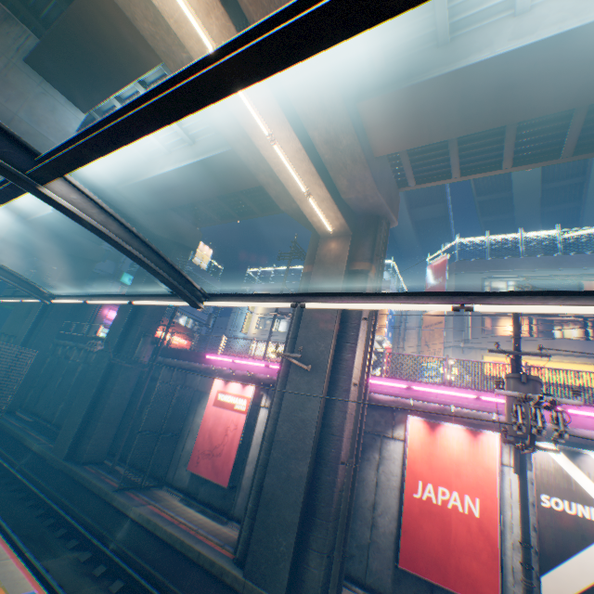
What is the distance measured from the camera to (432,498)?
30.6 ft

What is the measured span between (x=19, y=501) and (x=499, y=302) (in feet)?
63.5

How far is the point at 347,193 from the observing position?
1152 centimetres

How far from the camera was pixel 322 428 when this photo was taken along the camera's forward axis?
10.2 metres

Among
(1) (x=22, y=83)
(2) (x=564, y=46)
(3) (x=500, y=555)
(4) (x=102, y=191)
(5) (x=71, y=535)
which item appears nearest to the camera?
(2) (x=564, y=46)

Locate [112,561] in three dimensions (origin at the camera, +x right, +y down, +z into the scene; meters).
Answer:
(-6.22, 8.92, 10.03)

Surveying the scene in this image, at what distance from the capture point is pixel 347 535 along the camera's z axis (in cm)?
938

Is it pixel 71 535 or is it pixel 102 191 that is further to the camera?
pixel 102 191

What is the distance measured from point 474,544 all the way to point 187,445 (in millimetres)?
12969

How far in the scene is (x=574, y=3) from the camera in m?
6.81

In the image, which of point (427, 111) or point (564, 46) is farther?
point (427, 111)

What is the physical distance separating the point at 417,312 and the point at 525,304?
28.4m

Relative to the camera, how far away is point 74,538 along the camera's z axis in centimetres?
1089

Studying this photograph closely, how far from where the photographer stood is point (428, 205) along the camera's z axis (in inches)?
1458

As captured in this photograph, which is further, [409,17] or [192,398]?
[192,398]

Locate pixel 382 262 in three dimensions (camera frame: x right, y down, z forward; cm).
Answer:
(373, -151, 1291)

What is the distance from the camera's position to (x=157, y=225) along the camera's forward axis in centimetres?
1855

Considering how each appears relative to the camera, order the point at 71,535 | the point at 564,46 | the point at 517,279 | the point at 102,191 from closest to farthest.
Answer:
1. the point at 564,46
2. the point at 71,535
3. the point at 102,191
4. the point at 517,279

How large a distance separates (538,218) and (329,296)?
37.3 m

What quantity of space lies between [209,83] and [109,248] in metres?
39.2

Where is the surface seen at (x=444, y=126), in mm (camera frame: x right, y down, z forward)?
(4535, -5251, 9156)

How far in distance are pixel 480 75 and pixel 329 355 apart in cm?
924

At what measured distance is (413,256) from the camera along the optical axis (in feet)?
147
